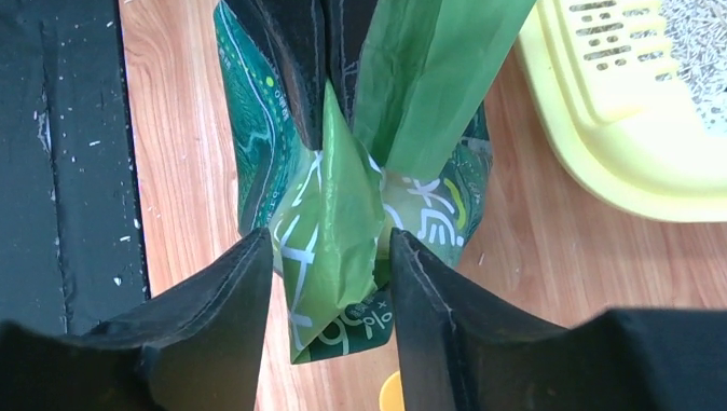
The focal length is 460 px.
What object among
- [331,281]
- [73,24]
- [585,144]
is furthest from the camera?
[73,24]

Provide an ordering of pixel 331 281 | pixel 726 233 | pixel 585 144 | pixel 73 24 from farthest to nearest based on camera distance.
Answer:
pixel 73 24
pixel 726 233
pixel 585 144
pixel 331 281

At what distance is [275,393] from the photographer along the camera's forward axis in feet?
1.05

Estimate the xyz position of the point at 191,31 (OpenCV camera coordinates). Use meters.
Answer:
(-0.132, -0.133, 0.340)

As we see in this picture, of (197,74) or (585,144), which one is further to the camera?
(197,74)

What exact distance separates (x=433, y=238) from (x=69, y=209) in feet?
0.96

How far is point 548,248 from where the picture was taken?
0.32 metres

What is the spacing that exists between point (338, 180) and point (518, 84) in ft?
0.80

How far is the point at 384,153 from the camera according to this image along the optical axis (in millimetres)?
161

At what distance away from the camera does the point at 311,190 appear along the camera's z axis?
0.14m

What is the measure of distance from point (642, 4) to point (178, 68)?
0.30 meters

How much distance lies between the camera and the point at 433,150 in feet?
0.53

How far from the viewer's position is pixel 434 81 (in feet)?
0.49

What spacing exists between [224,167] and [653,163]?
0.26m

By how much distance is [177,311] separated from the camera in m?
0.08

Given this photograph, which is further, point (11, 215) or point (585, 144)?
point (11, 215)

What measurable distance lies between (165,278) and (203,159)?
0.09m

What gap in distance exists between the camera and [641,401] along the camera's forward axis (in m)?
0.04

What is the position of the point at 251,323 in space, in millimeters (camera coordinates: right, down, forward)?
(-29, 31, 120)

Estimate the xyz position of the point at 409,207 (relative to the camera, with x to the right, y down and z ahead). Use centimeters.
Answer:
(1.6, 0.1, 16.7)

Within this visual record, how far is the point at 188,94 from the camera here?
337mm

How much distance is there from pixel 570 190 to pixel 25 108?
407mm

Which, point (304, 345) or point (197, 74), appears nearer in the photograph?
point (304, 345)
